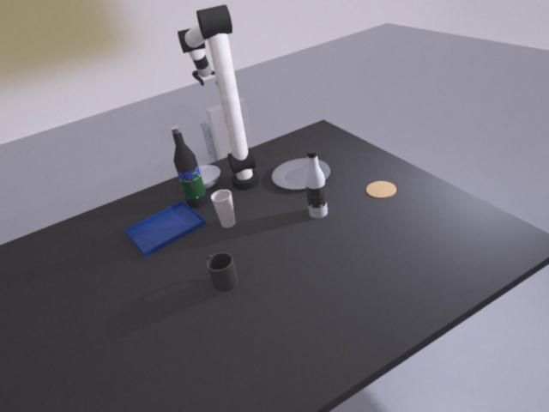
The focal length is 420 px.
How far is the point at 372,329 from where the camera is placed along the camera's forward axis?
97.4cm

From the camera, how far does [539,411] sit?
1.633 metres

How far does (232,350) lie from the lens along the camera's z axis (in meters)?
0.983

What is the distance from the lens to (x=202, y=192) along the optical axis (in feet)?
4.856

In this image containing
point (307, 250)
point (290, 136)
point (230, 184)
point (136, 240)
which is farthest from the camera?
point (290, 136)

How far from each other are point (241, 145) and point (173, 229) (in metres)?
0.372

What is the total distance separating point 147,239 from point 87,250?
206 millimetres

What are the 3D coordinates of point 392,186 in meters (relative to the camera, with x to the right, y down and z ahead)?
(0.404, -0.066, 1.423)

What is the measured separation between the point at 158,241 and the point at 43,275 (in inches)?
14.48

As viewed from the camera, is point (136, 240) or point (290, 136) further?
point (290, 136)

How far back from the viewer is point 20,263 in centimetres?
138.6

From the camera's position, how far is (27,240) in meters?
1.488

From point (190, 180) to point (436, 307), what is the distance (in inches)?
34.28

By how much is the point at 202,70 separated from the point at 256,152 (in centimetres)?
39.4

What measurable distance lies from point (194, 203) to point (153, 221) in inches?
6.01

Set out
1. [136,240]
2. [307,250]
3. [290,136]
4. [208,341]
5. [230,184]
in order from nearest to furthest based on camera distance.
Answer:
[208,341] → [307,250] → [136,240] → [230,184] → [290,136]

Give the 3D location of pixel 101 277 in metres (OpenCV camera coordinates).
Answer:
(-0.527, 0.218, 1.265)

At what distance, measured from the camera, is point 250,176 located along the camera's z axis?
5.075ft

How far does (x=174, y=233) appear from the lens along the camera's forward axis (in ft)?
4.564

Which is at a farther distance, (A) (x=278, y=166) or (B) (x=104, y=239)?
(A) (x=278, y=166)

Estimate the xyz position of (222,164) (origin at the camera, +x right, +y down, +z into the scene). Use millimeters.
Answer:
(-217, -174, 1739)

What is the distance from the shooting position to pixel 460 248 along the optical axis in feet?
3.757

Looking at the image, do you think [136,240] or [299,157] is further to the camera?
[299,157]
